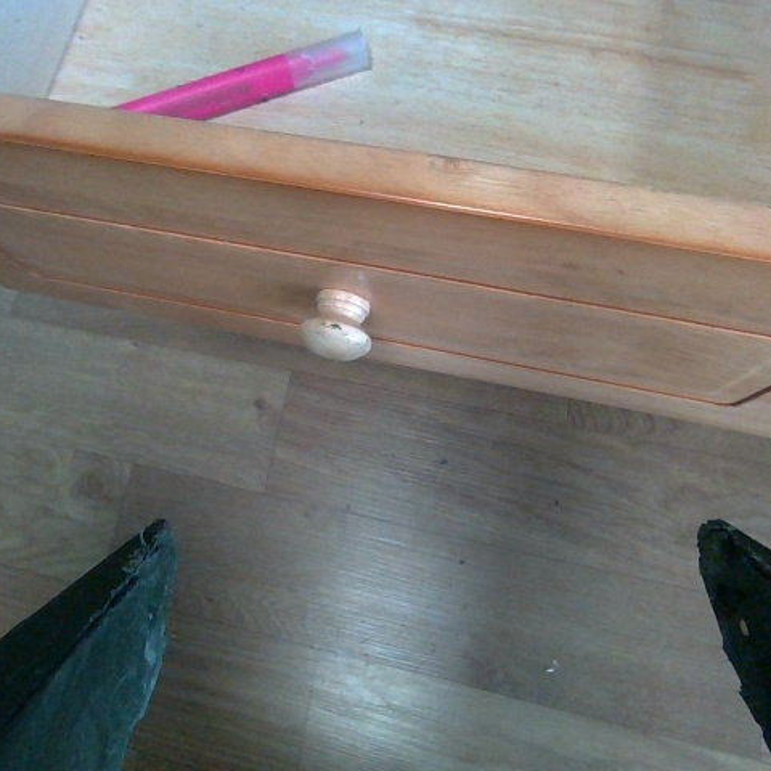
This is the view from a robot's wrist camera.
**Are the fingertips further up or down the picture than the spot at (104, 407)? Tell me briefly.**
In the picture, the fingertips appear further down.

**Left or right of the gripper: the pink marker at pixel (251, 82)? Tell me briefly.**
My answer: left.

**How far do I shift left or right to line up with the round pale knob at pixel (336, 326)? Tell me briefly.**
Roughly 20 millimetres to the left.

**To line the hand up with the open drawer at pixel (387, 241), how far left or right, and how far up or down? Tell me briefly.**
4 millimetres to the left and 21 millimetres up, roughly.

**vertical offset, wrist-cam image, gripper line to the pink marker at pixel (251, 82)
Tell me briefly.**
It's 49 millimetres up.

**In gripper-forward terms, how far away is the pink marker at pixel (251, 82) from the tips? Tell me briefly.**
228 millimetres forward.

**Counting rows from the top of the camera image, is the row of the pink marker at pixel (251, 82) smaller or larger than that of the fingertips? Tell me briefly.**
The row number is smaller for the pink marker at pixel (251, 82).

